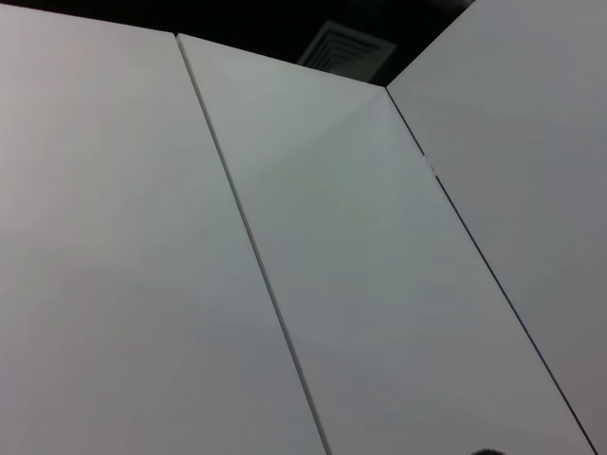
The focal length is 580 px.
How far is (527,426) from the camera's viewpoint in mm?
651

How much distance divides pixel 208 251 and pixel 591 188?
1.606ft

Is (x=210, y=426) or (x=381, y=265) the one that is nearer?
(x=210, y=426)

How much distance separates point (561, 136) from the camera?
0.752 metres

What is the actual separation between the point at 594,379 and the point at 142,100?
60.7 centimetres

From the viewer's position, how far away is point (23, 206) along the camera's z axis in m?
0.454

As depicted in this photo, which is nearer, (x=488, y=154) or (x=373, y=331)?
(x=373, y=331)

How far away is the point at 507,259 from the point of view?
78.0 centimetres

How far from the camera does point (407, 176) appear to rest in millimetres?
814

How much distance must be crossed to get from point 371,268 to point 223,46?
33.3cm

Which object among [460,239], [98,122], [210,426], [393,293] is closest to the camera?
[210,426]

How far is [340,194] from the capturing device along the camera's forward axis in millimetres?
700

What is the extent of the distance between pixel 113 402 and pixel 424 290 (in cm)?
39.8

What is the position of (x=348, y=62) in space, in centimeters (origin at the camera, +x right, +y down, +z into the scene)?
(21.4, -70.5, 242.5)

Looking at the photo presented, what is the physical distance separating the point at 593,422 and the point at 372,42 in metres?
1.995

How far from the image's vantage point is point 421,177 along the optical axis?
83.4 cm

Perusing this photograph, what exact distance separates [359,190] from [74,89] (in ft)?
1.152

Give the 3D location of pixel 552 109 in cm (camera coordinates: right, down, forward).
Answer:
(33.2, -15.8, 76.1)

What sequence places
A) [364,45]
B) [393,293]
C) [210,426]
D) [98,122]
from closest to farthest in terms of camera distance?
[210,426] → [98,122] → [393,293] → [364,45]

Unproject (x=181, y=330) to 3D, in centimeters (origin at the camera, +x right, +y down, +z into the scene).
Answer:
(-9.4, 8.2, 47.2)

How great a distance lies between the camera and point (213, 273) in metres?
0.522

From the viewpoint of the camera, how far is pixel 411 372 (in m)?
0.598

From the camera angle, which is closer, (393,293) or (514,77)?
(393,293)
